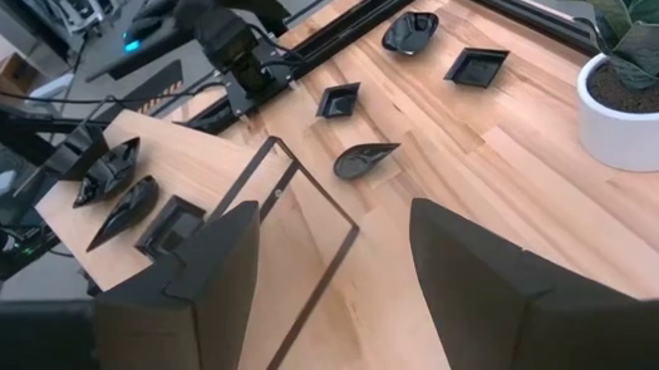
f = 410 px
Which way does the potted plant travel if it's shoved inward, toward the photo's middle, right or left?
Answer: Left.
Would the glossy black dish near (136, 205) be in the half of this photo touching the neighbouring image if the neighbour went on the left?
Answer: Yes.
Would turning the camera to the left make the potted plant drift toward the edge of the frame?
Answer: Yes.
